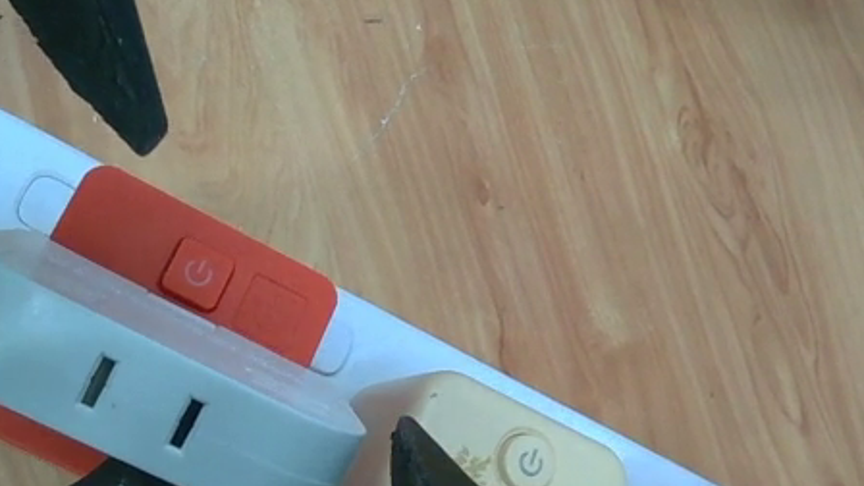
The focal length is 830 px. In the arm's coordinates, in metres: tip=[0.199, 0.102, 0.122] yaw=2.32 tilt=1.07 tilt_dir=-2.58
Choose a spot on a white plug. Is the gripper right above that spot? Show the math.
White plug: at (47, 332)
Where the gripper would land: (287, 435)
Gap right in the image ~ -0.041 m
Gap up in the image ~ 0.011 m
Image right, in the arm's axes = (cos(yaw), sin(yaw)) = (cos(2.32), sin(2.32)) = (-0.681, 0.732)
Image up, in the arm's axes = (-sin(yaw), cos(yaw)) = (-0.732, -0.681)
Move = gap right * image right + gap up * image up = -0.041 * (-0.681, 0.732) + 0.011 * (-0.732, -0.681) = (0.020, -0.038) m
New position = tip + move = (0.199, 0.102) + (0.020, -0.038) = (0.219, 0.064) m
Length of the move = sqrt(0.020**2 + (-0.038)**2) = 0.043 m
Lined up (within 0.02 m)? 0.043 >= 0.02, so no
